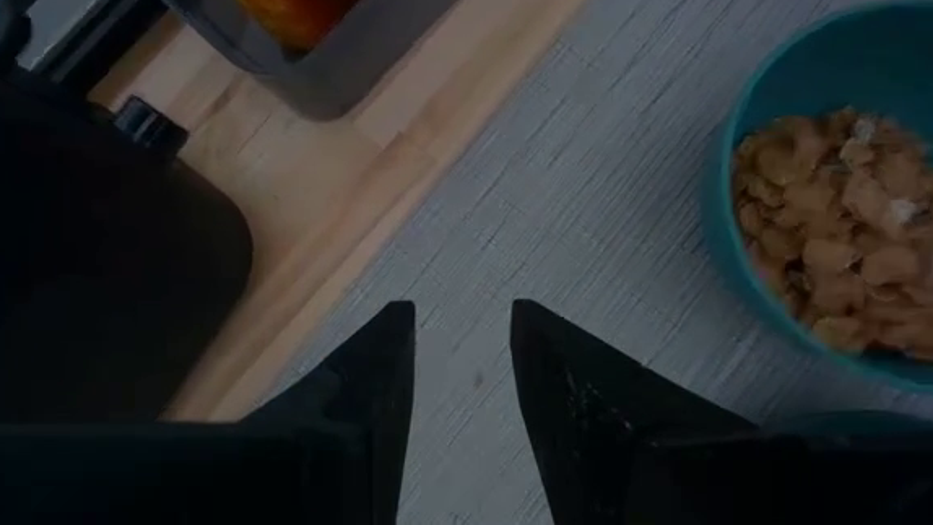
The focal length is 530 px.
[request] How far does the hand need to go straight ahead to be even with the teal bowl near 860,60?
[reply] Approximately 13.7 cm
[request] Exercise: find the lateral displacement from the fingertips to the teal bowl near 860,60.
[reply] Right 17.4 cm
